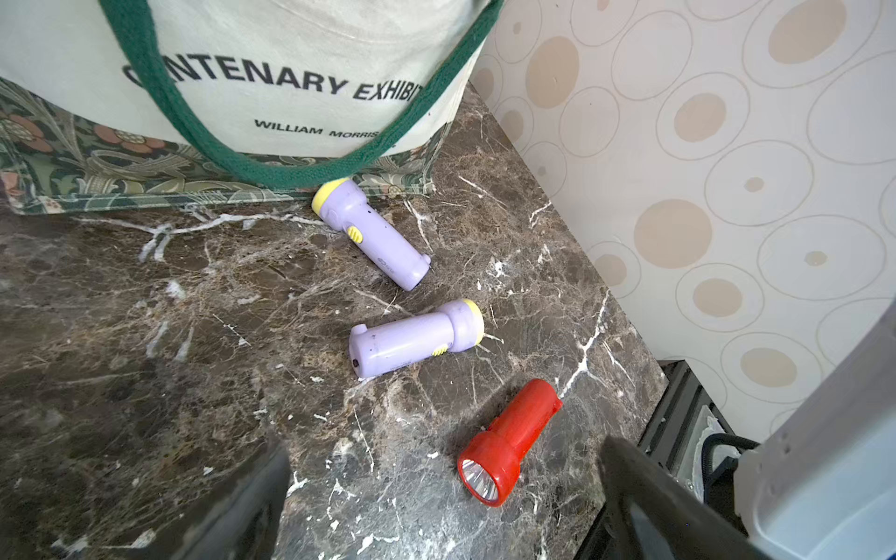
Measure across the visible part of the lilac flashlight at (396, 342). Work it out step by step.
Actual size ≈ 12.2 cm
Edges: (349, 355), (483, 321)
Size in the image = √((483 - 349)² + (355 - 321)²) = 138 px
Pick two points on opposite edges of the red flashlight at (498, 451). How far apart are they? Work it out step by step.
Actual size ≈ 11.9 cm
Edges: (473, 494), (541, 379)
Size in the image = √((541 - 473)² + (494 - 379)²) = 134 px
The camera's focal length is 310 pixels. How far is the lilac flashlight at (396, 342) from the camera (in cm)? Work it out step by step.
Depth = focal length · actual size / size in the image = 310 · 12.2 / 138 = 27.4 cm
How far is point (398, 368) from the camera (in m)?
0.28
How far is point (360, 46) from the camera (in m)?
0.15
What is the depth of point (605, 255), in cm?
58.3
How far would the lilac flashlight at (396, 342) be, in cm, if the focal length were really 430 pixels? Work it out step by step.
Depth = focal length · actual size / size in the image = 430 · 12.2 / 138 = 38.0 cm
